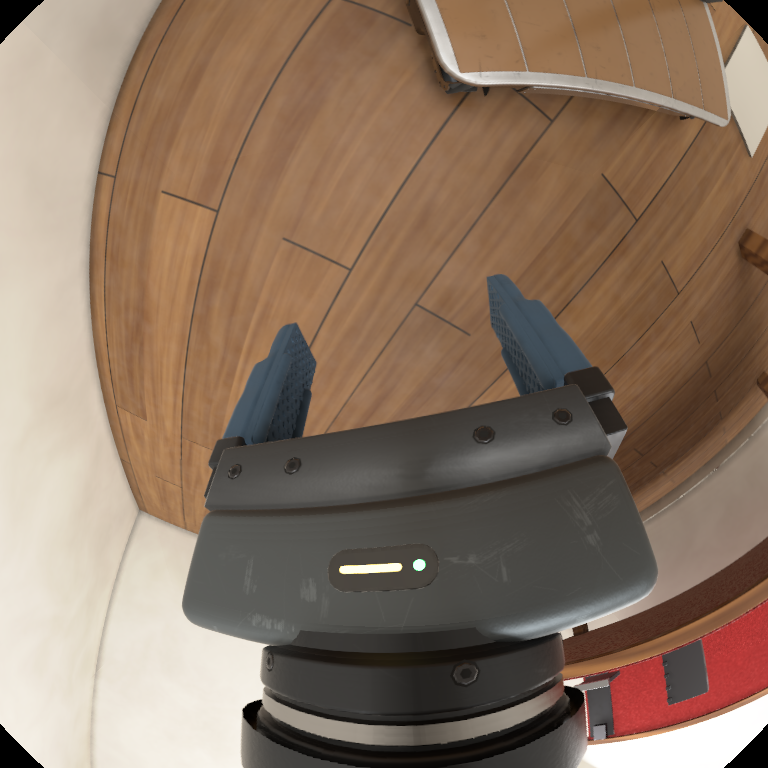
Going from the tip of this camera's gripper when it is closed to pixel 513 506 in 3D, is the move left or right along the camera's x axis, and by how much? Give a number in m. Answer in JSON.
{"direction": "right", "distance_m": 0.017}

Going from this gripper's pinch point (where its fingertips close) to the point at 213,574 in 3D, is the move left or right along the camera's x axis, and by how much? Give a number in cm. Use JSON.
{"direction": "left", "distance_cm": 4.1}

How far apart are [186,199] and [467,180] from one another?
0.506m

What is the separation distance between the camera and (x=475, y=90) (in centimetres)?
28.8

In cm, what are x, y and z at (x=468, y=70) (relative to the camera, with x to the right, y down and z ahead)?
(9.8, -36.4, 21.6)

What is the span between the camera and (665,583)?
1.112m

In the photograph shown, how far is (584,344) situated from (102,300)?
1212mm

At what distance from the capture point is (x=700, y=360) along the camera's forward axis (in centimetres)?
65.6

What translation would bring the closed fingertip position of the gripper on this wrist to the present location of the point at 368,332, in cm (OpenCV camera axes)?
(-3.7, -7.5, 47.9)

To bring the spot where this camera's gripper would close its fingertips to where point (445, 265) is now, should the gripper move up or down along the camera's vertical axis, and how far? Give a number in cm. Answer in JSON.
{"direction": "up", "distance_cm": 18.6}

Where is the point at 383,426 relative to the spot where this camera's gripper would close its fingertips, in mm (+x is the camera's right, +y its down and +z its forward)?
(-6, 41, -80)

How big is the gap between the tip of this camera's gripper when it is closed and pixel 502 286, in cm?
5.5

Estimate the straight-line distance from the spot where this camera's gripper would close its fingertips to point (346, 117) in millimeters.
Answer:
442

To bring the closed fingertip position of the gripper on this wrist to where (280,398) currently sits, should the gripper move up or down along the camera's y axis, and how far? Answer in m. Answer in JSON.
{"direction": "down", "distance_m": 0.037}

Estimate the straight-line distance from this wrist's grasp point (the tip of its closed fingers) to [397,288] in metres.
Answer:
0.440

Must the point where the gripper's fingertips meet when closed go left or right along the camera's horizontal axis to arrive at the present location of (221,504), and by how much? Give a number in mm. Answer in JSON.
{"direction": "left", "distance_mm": 45}

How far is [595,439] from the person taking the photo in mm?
51

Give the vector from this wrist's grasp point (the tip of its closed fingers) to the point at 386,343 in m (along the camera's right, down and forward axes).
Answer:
(0.000, -0.054, 0.497)

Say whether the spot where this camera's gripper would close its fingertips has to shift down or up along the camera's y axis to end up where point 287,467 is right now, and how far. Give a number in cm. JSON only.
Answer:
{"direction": "down", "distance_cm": 5.0}

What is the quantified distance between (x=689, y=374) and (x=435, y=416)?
122.4cm
